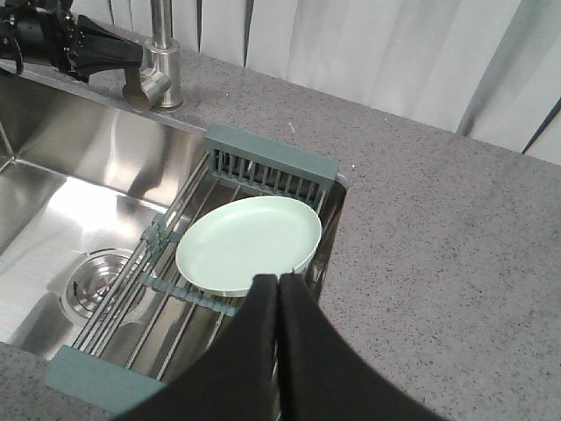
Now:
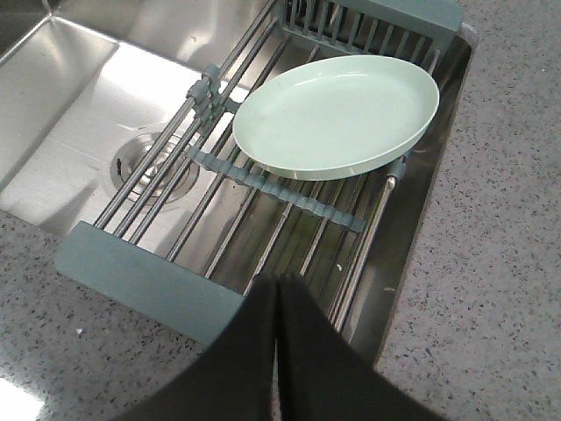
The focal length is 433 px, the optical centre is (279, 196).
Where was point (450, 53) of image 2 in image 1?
[333, 191]
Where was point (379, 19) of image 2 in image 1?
[282, 171]
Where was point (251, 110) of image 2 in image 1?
[189, 241]
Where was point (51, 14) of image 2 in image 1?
[13, 158]
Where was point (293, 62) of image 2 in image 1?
[221, 198]
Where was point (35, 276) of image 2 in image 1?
[29, 391]
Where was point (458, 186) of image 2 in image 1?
[336, 294]
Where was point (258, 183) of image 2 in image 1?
[196, 299]
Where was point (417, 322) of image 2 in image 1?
hidden
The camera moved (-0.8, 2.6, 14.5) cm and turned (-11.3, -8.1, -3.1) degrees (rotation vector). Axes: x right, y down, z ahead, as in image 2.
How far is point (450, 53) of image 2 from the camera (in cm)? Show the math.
In image 1: (333, 191)
Lens distortion: small
Corrected for the turn = (333, 191) rotated by (11.3, 8.1, 3.1) degrees = (401, 108)
Shift in y = 108 - 53 = 55 px
Pixels from centre = 108 - 196 = -88 px
Depth = (focal length × move down - pixels from centre × move ahead) / shift = (433 × 2.6 - (-88) × 14.5) / 55 = (1125.8 - (-1276)) / 55 = 2401.8 / 55 = 43.7 cm
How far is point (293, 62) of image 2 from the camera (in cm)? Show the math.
In image 1: (221, 198)
Lens distortion: small
Corrected for the turn = (221, 198) rotated by (11.3, 8.1, 3.1) degrees = (285, 110)
Shift in y = 110 - 62 = 48 px
Pixels from centre = 110 - 196 = -86 px
Depth = (focal length × move down - pixels from centre × move ahead) / shift = (433 × 2.6 - (-86) × 14.5) / 48 = (1125.8 - (-1247)) / 48 = 2372.8 / 48 = 49.4 cm
